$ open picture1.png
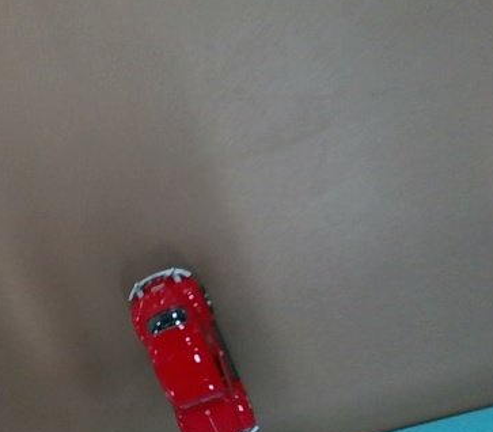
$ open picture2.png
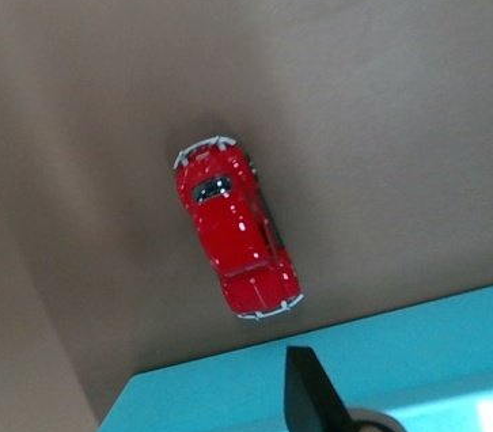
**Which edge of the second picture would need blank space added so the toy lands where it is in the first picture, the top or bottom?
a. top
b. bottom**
a

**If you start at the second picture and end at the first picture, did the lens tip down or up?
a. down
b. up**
b

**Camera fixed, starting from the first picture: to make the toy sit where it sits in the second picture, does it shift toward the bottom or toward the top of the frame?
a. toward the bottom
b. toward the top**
b

